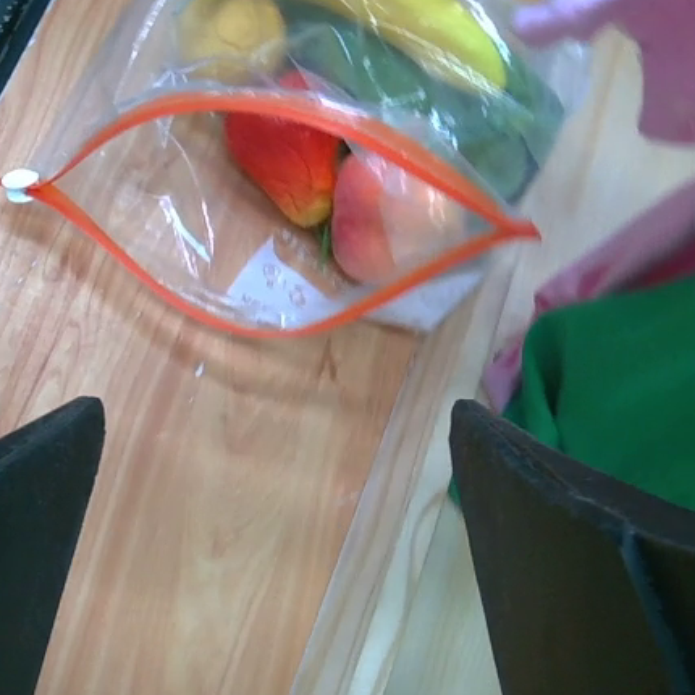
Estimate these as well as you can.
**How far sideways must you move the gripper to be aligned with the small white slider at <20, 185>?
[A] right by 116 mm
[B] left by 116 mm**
[B] left by 116 mm

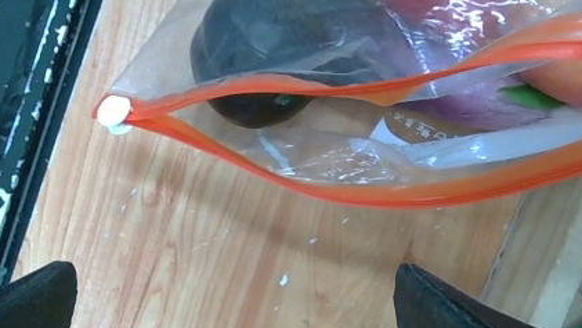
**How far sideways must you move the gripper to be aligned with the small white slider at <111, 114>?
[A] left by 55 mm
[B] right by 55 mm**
[A] left by 55 mm

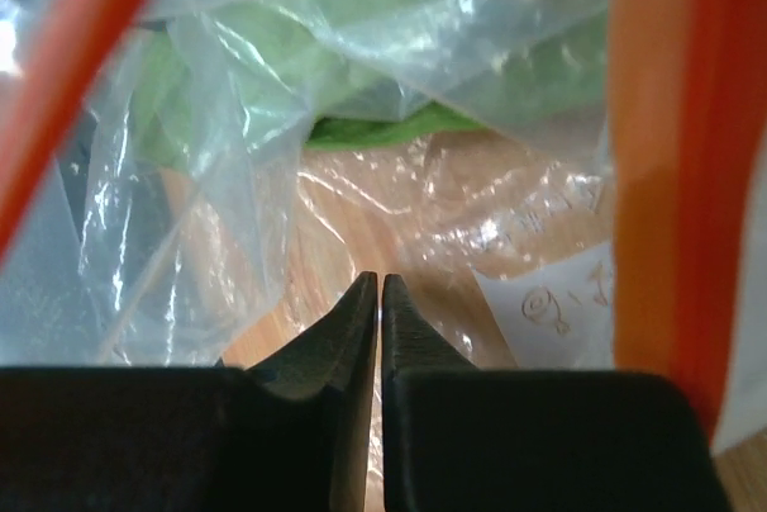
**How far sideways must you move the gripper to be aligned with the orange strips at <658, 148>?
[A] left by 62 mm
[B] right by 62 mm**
[B] right by 62 mm

